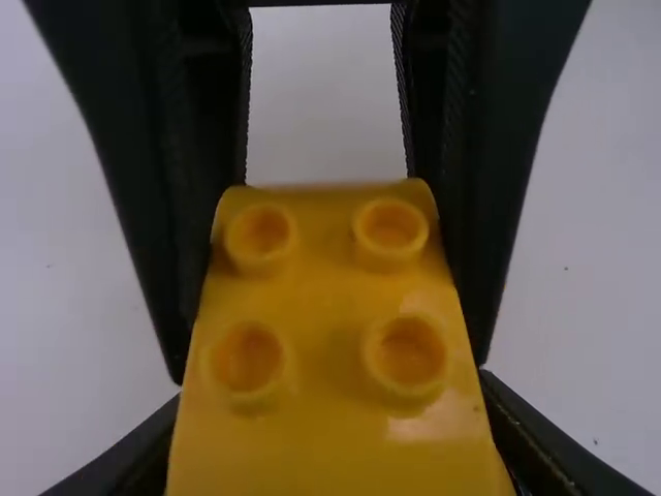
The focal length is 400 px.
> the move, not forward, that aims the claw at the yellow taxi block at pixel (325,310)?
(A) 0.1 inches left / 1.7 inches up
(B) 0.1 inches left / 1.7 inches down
A
